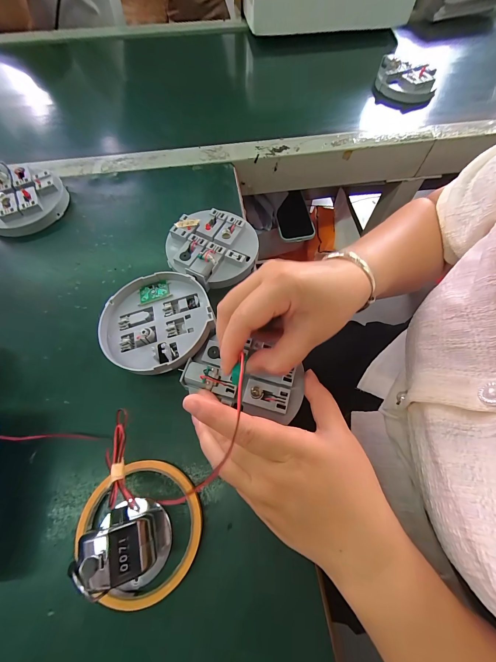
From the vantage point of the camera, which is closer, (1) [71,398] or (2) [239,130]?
(1) [71,398]

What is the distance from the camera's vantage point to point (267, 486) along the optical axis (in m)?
0.176

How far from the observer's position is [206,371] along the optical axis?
23.1 cm

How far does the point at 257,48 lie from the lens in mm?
568

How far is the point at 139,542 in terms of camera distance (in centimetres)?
17.1

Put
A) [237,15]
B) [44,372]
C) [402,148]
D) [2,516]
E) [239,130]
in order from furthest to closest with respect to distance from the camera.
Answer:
[239,130]
[237,15]
[402,148]
[44,372]
[2,516]

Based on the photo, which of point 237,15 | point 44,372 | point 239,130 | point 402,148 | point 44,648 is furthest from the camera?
point 239,130

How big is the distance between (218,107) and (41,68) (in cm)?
44.9

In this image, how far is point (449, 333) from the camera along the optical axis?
209 millimetres

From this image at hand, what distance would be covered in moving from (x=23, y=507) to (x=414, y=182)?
0.661m

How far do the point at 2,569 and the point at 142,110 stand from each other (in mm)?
1093

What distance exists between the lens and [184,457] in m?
0.235

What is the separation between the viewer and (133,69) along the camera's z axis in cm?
70.0

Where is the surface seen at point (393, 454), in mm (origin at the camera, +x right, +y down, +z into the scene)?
(158, 134, 294)

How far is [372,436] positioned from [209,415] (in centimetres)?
23.3

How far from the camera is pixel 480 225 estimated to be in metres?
0.237

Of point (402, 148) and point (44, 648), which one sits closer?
point (44, 648)

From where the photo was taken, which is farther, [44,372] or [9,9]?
[9,9]

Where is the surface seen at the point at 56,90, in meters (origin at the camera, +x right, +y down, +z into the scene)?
(-0.505, -0.634, 0.715)

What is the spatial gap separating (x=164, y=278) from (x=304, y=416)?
0.639 ft

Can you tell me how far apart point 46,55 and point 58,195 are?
1.936 ft

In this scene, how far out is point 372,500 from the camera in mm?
177

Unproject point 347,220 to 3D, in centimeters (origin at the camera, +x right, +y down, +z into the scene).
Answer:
(21.7, -23.9, 58.9)
